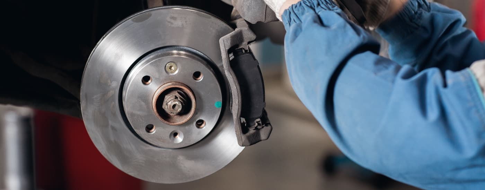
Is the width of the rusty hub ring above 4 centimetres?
Yes
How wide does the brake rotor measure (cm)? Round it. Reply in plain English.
The true width of the brake rotor is 26 centimetres.
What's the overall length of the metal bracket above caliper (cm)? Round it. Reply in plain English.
The maximum extent of the metal bracket above caliper is roughly 18 centimetres.
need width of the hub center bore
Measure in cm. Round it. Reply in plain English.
The real-world width of the hub center bore is close to 7 centimetres.
